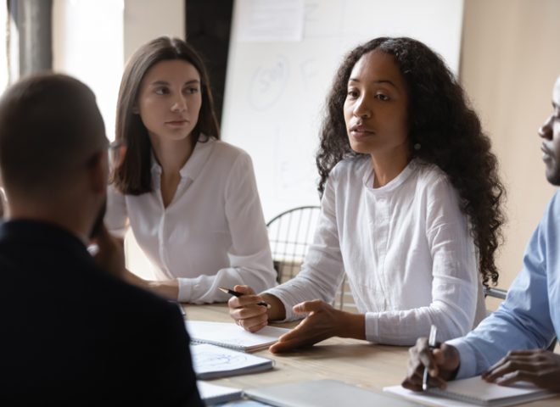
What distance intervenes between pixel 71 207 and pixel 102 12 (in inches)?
118

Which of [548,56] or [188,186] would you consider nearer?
[188,186]

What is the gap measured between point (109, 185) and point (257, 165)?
1.26m

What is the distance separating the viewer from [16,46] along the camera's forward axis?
366 centimetres

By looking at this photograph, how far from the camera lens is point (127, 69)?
268cm

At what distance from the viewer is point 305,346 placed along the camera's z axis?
1.74 m

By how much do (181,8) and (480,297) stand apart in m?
2.23

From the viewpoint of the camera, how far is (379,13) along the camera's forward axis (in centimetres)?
349

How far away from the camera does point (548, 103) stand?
10.6 feet

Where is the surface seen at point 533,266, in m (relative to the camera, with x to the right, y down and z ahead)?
(0.52, 0.13, 1.71)

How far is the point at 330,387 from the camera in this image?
4.60 ft

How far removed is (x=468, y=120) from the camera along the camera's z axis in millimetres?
2131

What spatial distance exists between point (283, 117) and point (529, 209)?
1.14 m

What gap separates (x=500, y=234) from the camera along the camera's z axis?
212 cm

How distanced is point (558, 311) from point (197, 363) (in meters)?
0.71

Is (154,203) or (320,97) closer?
(154,203)

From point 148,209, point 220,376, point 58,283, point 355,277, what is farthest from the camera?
point 148,209

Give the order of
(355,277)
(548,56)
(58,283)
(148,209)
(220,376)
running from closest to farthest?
(58,283) < (220,376) < (355,277) < (148,209) < (548,56)

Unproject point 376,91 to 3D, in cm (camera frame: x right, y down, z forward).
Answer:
(24, -28, 209)

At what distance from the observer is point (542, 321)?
1710 mm

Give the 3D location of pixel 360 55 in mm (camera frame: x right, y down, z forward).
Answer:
(210, -388, 2199)

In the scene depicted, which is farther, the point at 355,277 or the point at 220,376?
the point at 355,277

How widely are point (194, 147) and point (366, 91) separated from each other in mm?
758
